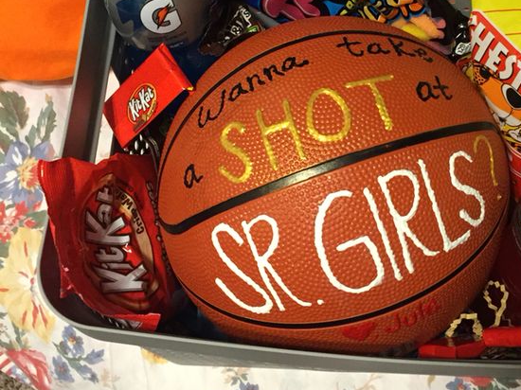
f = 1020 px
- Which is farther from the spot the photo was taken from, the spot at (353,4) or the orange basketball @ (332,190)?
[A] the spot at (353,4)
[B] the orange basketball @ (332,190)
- A
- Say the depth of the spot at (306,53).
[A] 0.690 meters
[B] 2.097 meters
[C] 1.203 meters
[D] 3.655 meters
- A
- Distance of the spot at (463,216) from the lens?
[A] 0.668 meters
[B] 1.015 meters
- A
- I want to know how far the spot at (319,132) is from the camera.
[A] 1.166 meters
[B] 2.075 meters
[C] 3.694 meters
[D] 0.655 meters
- D
